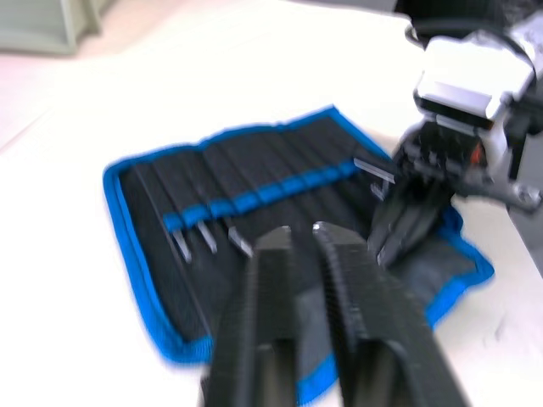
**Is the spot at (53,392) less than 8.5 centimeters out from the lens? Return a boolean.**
false

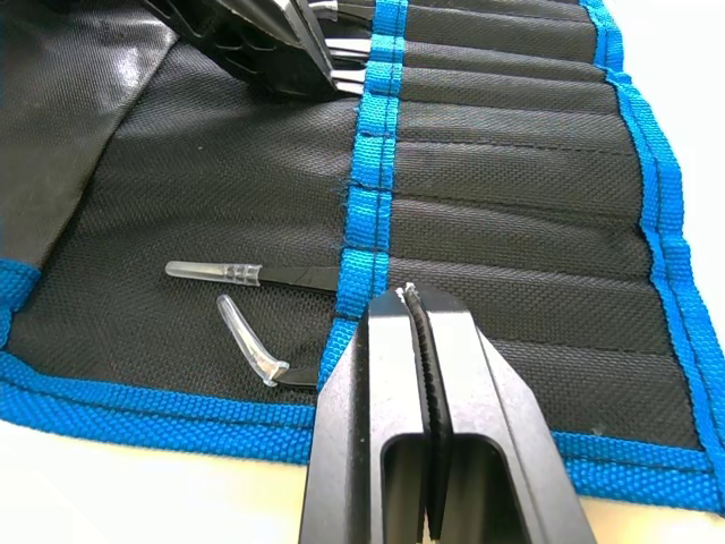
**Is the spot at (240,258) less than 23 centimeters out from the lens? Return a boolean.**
true

